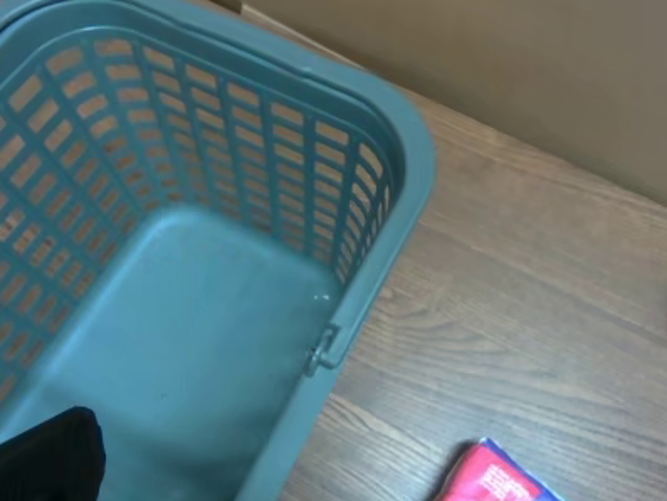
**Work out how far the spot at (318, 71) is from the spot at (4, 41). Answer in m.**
~0.206 metres

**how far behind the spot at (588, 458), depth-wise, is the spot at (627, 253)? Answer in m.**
~0.090 metres

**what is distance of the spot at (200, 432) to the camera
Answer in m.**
~0.516 metres

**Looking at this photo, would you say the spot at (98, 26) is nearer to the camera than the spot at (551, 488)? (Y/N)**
Y

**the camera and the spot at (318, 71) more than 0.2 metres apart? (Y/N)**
Y

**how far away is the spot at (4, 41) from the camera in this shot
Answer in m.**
~0.367 metres

